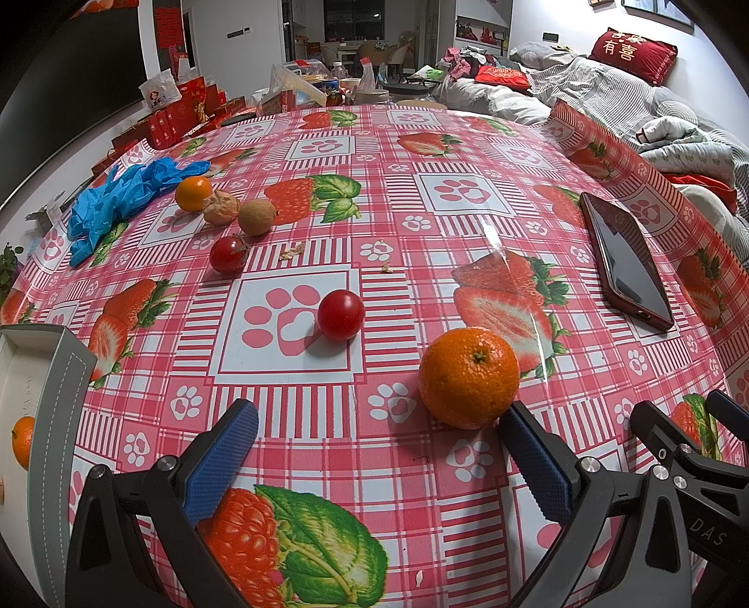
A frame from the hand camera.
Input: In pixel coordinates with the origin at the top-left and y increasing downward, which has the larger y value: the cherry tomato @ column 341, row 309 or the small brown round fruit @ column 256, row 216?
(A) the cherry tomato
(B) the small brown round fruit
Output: A
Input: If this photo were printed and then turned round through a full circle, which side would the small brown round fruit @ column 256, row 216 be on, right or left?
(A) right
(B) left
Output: B
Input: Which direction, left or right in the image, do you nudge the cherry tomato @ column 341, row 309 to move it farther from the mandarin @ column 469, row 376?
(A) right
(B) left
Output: B
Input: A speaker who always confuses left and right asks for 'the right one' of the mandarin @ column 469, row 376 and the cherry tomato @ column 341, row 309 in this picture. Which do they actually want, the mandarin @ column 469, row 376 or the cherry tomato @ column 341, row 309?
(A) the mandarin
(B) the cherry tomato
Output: B
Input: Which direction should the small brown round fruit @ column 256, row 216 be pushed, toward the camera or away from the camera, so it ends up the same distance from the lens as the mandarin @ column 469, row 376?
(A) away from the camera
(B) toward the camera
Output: B
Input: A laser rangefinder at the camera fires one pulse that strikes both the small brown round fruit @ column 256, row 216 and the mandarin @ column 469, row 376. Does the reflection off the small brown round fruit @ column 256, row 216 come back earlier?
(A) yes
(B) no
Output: B
